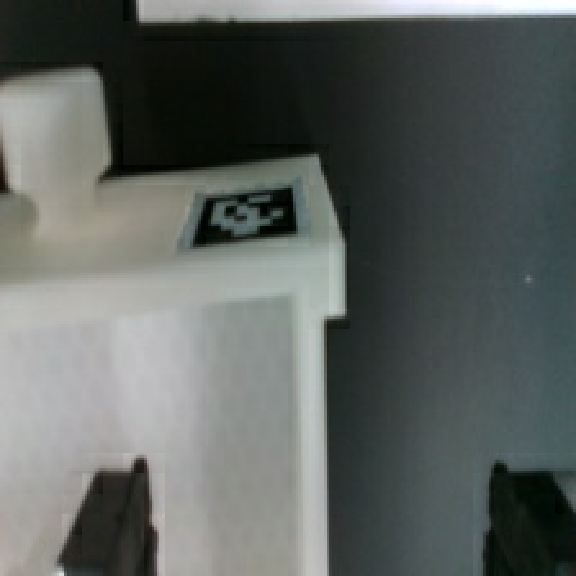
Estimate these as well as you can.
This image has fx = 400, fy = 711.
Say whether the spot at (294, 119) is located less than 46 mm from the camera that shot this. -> No.
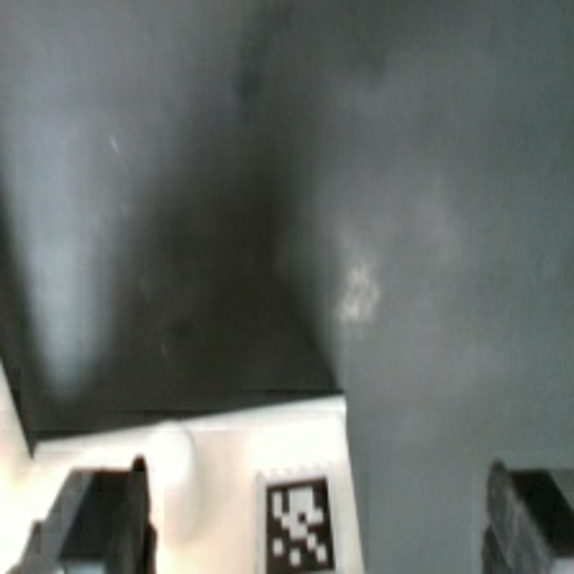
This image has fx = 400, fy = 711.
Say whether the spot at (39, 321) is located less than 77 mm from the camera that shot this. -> No.
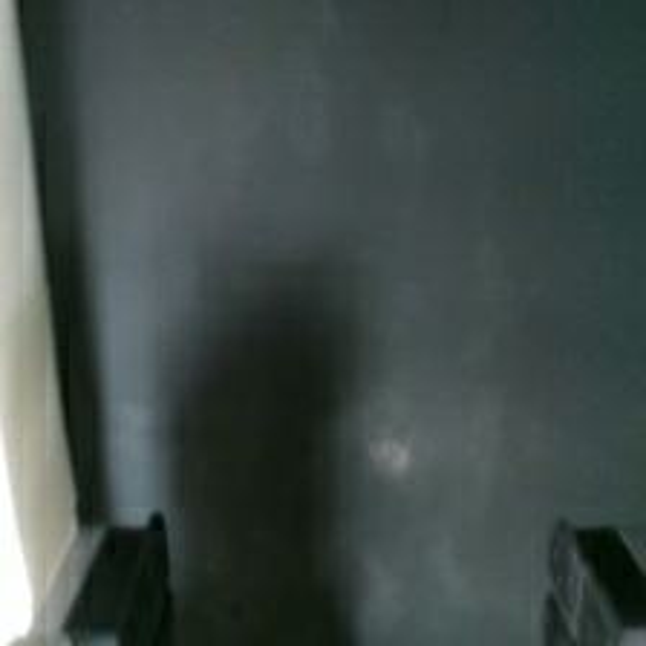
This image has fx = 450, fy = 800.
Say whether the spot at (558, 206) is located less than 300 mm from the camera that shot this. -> Yes.
